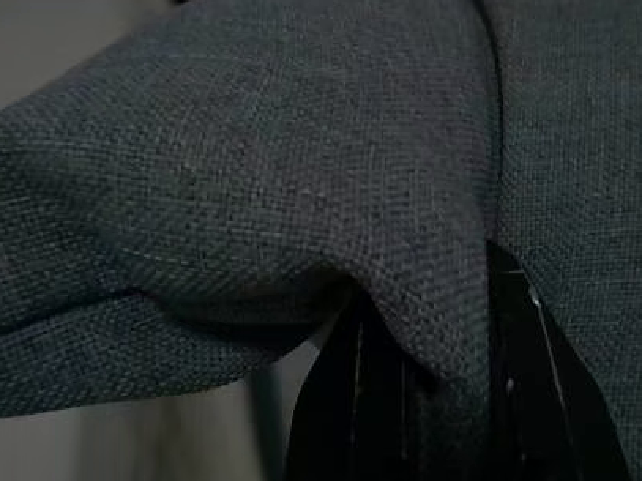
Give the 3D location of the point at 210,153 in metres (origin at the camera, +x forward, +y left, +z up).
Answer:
(0.079, 0.013, 0.011)

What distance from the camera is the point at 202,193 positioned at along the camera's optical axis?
0.08 m

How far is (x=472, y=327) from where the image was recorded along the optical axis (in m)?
0.07

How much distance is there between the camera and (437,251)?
75 millimetres

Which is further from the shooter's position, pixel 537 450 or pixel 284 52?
pixel 284 52

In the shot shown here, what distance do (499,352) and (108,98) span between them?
6.0 cm

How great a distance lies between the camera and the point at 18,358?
94mm

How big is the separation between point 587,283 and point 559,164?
0.02 metres

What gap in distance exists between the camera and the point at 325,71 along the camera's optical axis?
0.09 m

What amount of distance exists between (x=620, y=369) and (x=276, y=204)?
0.05 m

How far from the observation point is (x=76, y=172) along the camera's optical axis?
0.08 metres

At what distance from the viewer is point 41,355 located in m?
0.10

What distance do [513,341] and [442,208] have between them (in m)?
0.02

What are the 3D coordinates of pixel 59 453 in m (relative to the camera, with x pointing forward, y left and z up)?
(0.398, 0.150, -0.122)

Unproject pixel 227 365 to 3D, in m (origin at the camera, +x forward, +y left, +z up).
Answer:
(0.101, 0.014, -0.019)

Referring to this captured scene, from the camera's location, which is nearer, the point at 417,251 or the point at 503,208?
the point at 417,251

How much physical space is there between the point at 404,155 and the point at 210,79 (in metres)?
0.03

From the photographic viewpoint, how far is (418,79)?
9.9cm

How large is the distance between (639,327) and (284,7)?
0.08m

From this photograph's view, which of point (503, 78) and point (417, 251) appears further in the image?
point (503, 78)

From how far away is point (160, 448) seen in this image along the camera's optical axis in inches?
17.60
